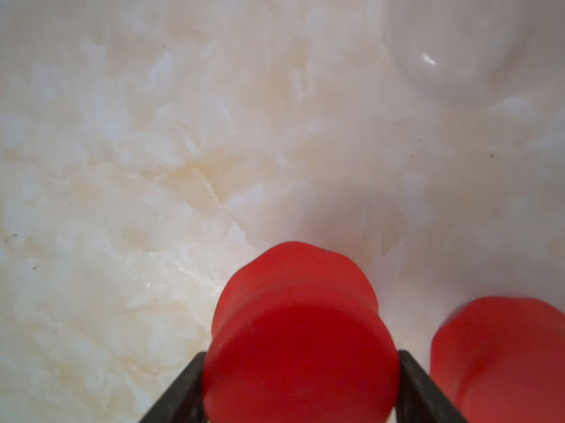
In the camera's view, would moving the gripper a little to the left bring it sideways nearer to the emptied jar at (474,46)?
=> no
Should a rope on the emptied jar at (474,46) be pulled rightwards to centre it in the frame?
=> no
